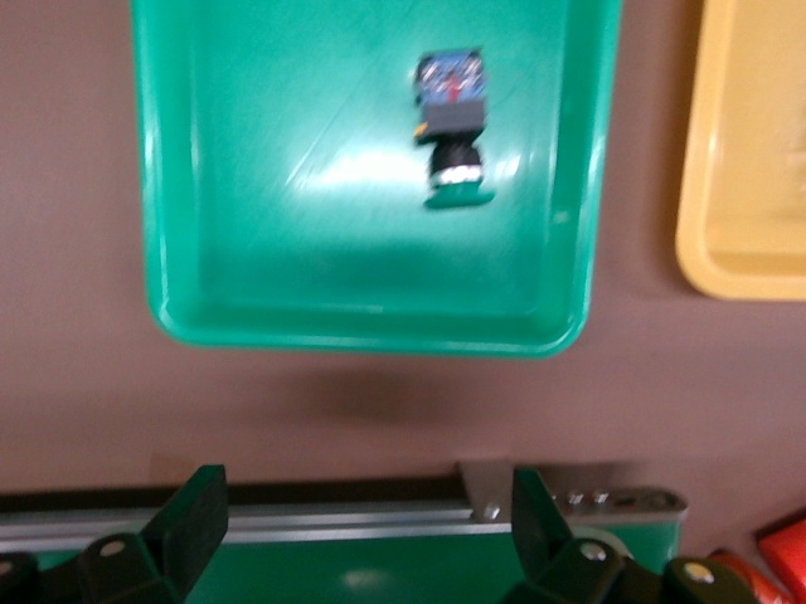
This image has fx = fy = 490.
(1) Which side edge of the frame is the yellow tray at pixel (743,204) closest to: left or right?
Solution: right
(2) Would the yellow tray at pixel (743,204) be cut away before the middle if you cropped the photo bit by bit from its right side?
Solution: yes
